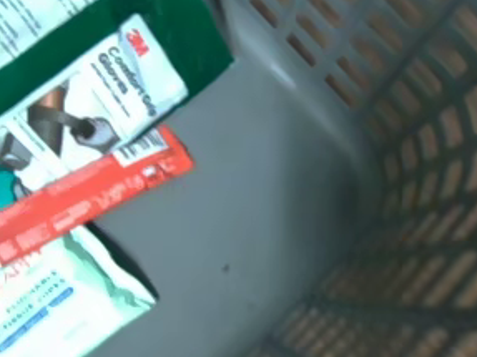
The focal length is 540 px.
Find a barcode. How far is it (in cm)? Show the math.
Pixel: (150, 145)
Endpoints: (118, 160), (164, 137)
Apparent span = √((164 - 118)² + (160 - 137)²) = 51 px
True span ≈ 3.2 cm
Depth = focal length × true span / apparent span = 540 × 3.2 / 51 = 33.9 cm
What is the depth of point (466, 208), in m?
0.242
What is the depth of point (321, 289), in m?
0.317
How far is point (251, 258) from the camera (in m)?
0.340
